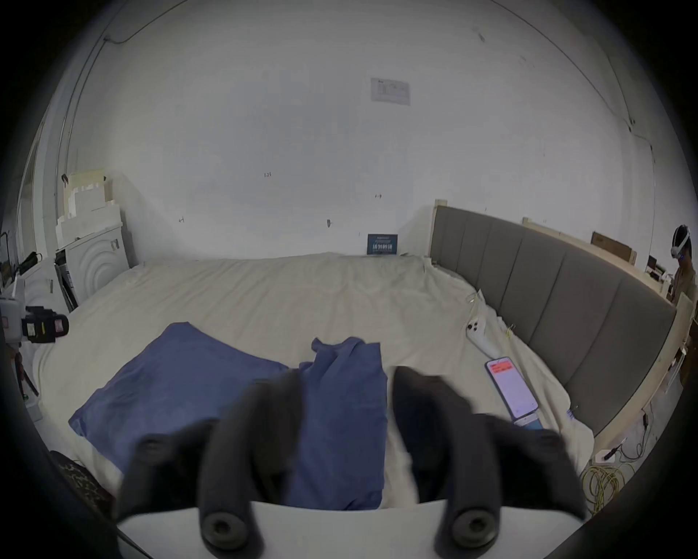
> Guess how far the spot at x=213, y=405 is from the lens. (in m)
About 0.294 m from the camera.
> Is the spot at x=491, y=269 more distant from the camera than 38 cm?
yes
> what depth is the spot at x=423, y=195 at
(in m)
1.078 m or so.
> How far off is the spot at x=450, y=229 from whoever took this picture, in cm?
About 86.5 cm.
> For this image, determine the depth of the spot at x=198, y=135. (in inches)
The camera is 31.9 in from the spot at x=198, y=135.
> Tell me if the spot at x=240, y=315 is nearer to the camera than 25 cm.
no
